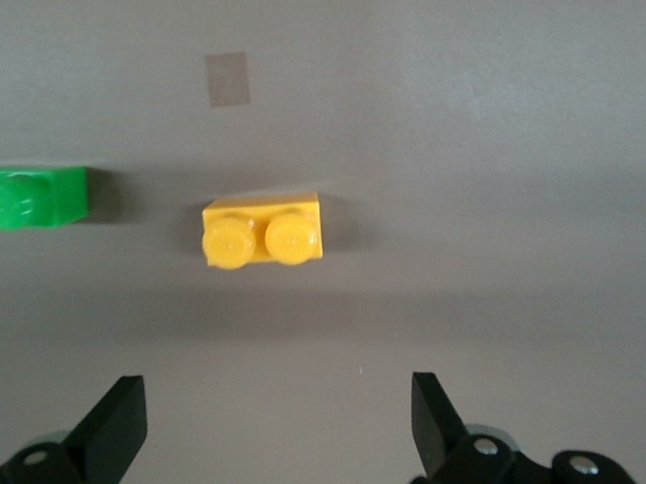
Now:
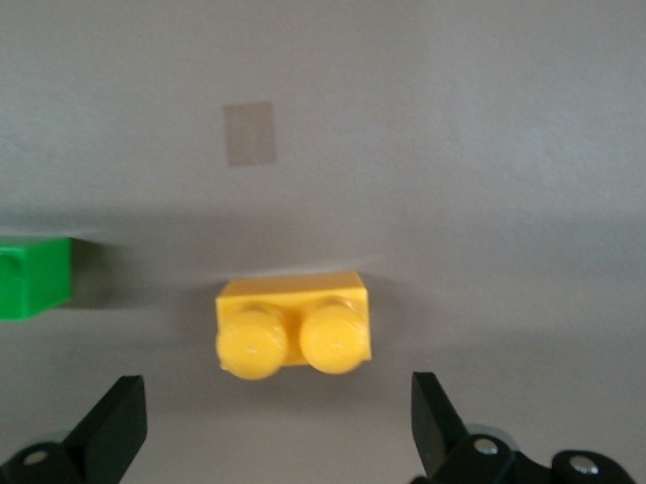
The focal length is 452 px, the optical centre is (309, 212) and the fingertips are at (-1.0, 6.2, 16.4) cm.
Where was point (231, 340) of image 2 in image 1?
[213, 239]
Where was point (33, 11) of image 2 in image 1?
out of view
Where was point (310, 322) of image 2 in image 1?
[273, 226]
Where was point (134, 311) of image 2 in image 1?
[139, 224]
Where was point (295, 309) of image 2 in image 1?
[262, 217]
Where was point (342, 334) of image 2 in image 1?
[297, 235]
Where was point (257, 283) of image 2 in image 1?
[236, 201]
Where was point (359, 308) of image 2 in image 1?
[312, 216]
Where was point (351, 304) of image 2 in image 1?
[306, 214]
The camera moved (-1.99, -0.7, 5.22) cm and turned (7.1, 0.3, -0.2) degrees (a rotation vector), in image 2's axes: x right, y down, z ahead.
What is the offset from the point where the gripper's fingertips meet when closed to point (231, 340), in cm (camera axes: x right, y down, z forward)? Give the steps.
Match in image 1: (213, 239)
Lens distortion: small
Without the rotation = (213, 239) rotated by (-7.1, -0.3, 0.2) degrees = (209, 296)
Parallax in y = 296 - 340 = -44 px
Pixels from centre = 296 - 212 = 84 px
Depth = (focal length * move down - pixels from centre * move ahead) / parallax = (452 * (-0.7) - 84 * 5.22) / (-44) = (-316.4 - 438.48) / (-44) = -754.88 / (-44) = 17.2 cm
Right of the camera = (x - centre x) * depth / focal length = (231 - 309) * 17.2 / 452 = -3.0 cm
Down from the camera = (y - centre y) * depth / focal length = (340 - 212) * 17.2 / 452 = 4.9 cm
Offset = (right, down, depth) - fingertips = (-3.0, 4.9, 17.2) - (-1.0, 6.2, 16.4) = (-2.0, -1.3, 0.8) cm
Between the fingers? maybe
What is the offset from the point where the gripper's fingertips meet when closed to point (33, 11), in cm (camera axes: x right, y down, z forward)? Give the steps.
Match in image 1: out of view, so can't triangulate
Depth by eye ~ 20.9 cm
Right of the camera ~ -12.9 cm
Down from the camera ~ -9.5 cm
Offset = (right, down, depth) - fingertips = (-12.9, -9.5, 20.9) - (-1.0, 6.2, 16.4) = (-11.9, -15.7, 4.5) cm
Between the fingers? no
